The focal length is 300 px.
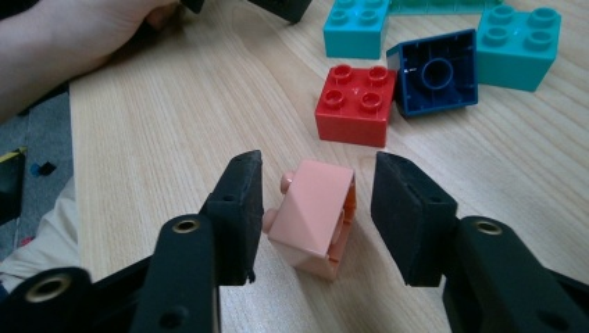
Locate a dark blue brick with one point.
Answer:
(436, 74)

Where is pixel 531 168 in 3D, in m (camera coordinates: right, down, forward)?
(0.095, 0.001, 0.120)

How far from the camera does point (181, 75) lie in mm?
204

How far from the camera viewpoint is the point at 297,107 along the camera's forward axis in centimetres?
16.5

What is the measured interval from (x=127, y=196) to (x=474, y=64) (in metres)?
0.18

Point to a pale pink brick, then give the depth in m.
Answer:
(314, 211), 0.095 m

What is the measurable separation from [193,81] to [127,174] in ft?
0.24

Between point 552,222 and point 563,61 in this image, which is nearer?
point 552,222

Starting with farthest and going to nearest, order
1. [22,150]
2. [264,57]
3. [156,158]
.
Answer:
[22,150] → [264,57] → [156,158]

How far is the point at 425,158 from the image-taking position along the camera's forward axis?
132 mm

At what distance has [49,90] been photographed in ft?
0.73

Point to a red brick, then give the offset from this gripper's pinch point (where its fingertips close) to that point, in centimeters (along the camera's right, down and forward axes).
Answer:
(356, 104), offset (1.9, -3.4, 2.0)

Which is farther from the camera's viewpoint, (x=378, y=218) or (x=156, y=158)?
(x=156, y=158)

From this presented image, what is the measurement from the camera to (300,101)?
0.547 ft

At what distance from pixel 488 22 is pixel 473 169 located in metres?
0.07

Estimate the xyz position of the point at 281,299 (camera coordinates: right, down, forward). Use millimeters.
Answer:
(-5, 50, 113)

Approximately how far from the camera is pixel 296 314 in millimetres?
109

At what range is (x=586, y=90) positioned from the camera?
5.27 inches

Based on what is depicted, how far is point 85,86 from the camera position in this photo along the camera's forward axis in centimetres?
22.2
